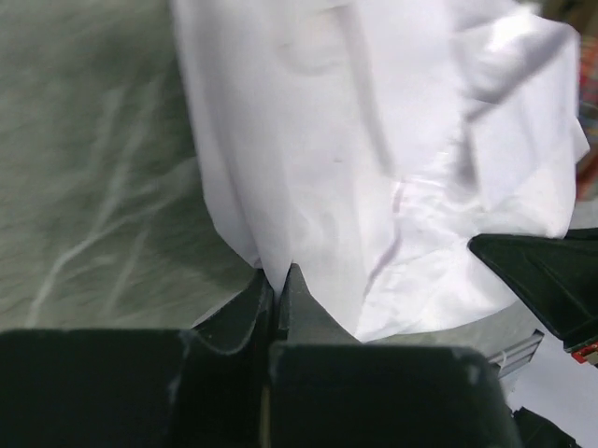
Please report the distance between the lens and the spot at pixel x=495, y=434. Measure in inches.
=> 1.1
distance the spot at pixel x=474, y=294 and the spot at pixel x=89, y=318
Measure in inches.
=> 9.7
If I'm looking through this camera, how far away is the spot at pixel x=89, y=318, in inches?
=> 7.0
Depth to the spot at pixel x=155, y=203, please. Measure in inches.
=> 6.8
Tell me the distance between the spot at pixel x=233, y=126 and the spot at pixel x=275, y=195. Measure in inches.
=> 1.4
